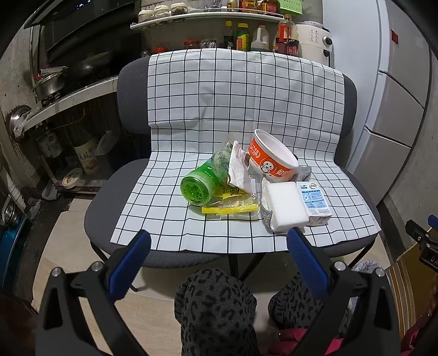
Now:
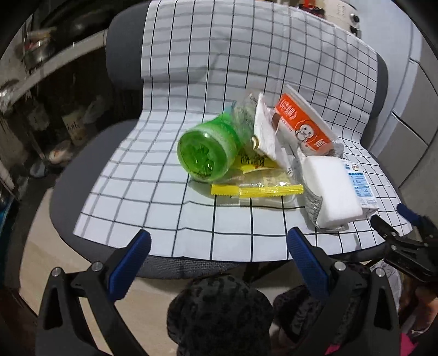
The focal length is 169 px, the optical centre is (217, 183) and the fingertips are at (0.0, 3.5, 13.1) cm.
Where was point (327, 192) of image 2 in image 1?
[277, 207]
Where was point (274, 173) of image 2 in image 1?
[244, 197]
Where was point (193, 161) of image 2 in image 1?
[190, 194]
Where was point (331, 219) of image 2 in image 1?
[280, 225]
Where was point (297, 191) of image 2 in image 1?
[256, 208]
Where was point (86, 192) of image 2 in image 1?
[118, 214]
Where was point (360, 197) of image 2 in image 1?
[312, 208]
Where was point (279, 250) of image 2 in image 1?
[246, 246]
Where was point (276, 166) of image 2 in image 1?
[245, 193]
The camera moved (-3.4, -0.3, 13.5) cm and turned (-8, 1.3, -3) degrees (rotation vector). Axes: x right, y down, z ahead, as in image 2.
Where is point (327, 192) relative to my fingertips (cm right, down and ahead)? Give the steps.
Match in image 1: (277, 207)
Lens distortion: too large to triangulate
Estimated depth ≈ 18.8 cm
Right of the camera ≈ 14.3 cm
Down from the camera ≈ 1.2 cm
From the fingertips = (right, down, depth) - fingertips = (14.3, 1.2, 18.8) - (0.0, 3.5, 13.1) = (14.3, -2.3, 5.7) cm
Between the fingers? no
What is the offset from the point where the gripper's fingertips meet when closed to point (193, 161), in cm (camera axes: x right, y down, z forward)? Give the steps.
Match in image 1: (190, 194)
Lens distortion: small
With the camera's turn undone = (190, 194) rotated by (8, -1.3, 3) degrees = (186, 169)
Parallax in y = 169 - 161 = 8 px, too small to triangulate
Estimated depth ≈ 20.4 cm
Right of the camera = (x - centre x) · depth / focal length = (193 - 217) · 20.4 / 169 = -2.9 cm
Down from the camera = (y - centre y) · depth / focal length = (161 - 183) · 20.4 / 169 = -2.7 cm
From the fingertips = (right, down, depth) - fingertips = (-2.9, -2.7, 20.4) - (0.0, 3.5, 13.1) = (-2.9, -6.2, 7.3) cm
Between the fingers? no
